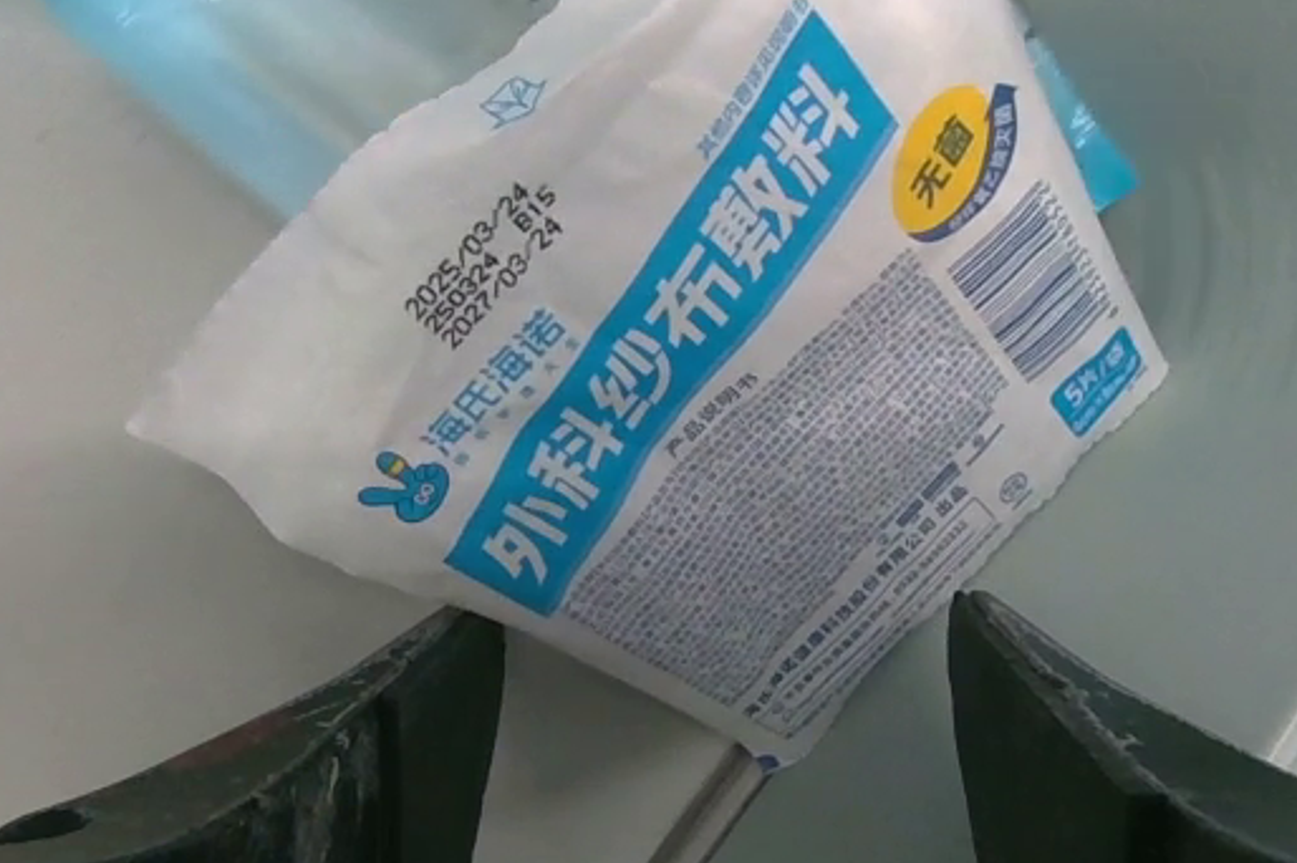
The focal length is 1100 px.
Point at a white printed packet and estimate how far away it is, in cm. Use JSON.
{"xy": [682, 341], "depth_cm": 11.7}
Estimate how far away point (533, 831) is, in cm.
17.1
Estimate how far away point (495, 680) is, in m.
0.143
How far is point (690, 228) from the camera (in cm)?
11.1
